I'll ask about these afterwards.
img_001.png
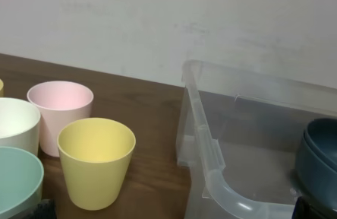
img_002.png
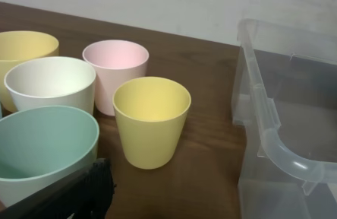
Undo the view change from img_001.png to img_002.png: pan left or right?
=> right
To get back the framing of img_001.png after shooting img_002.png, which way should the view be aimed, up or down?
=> up
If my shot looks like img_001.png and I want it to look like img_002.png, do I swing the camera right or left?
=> left
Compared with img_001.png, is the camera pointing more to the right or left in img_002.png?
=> left
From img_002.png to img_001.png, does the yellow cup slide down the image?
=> yes
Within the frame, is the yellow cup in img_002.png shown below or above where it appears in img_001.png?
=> above
